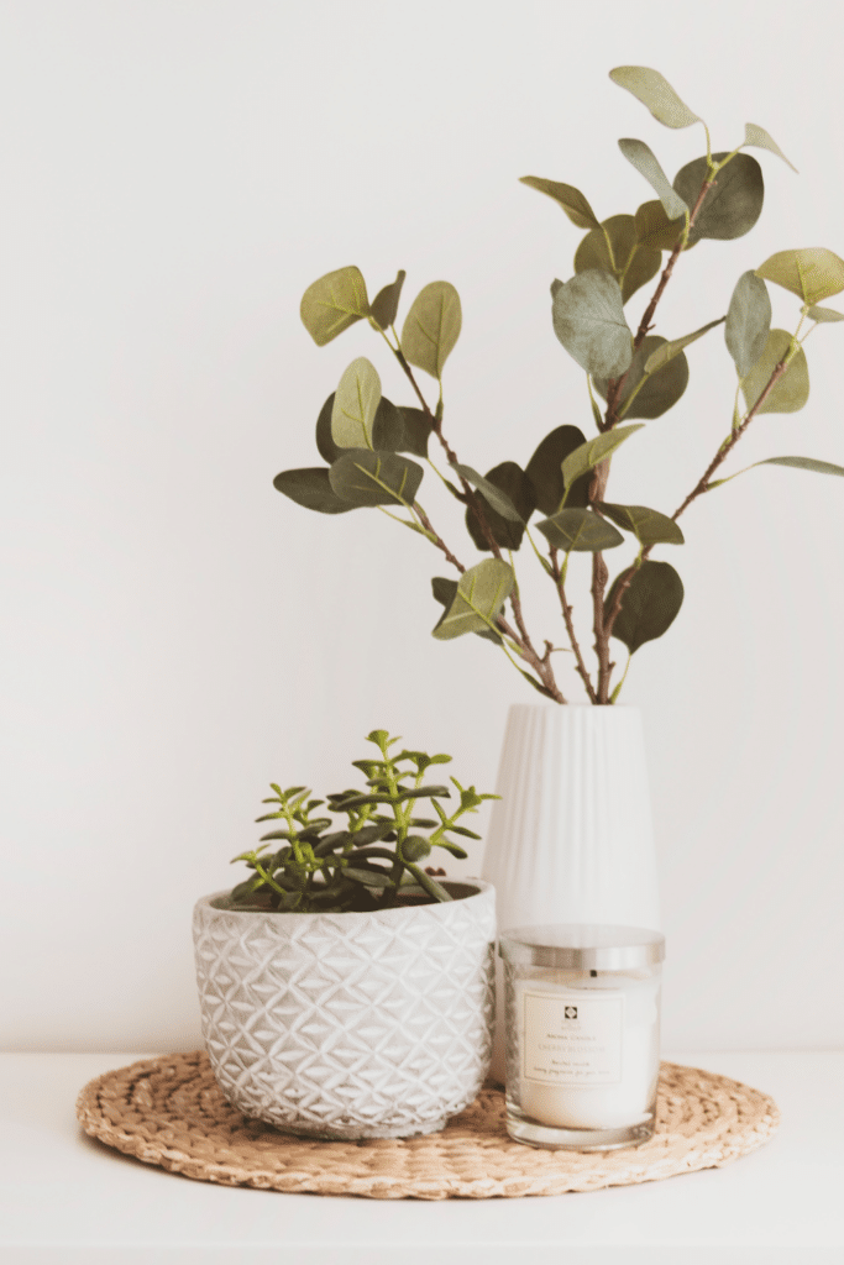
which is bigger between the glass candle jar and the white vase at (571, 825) the white vase
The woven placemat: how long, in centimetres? roughly 35.4 cm
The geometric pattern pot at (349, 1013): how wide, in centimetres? roughly 15.0 cm
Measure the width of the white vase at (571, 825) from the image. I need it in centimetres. roughly 9.2 cm
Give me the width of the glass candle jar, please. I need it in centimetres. roughly 7.8 cm
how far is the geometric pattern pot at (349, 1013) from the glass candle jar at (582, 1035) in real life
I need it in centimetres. roughly 12.1 cm
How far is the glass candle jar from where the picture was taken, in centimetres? roughly 90.3 cm
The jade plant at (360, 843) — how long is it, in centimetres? roughly 15.3 cm
